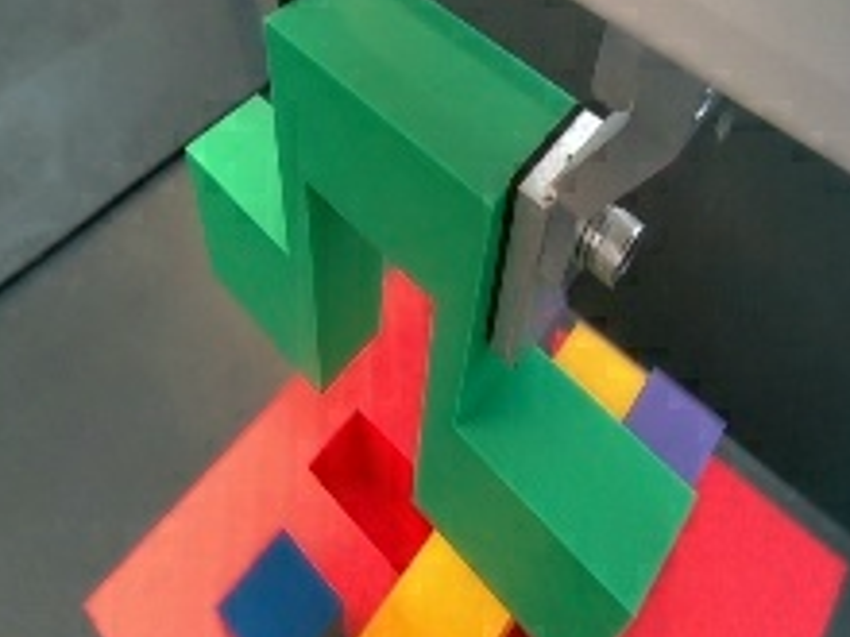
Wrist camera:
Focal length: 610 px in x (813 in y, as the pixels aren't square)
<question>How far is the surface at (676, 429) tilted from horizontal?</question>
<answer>1°</answer>
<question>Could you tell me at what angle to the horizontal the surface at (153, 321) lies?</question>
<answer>0°</answer>
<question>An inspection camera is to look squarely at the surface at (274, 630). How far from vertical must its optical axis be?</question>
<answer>1°</answer>
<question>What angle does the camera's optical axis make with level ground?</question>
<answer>50°</answer>
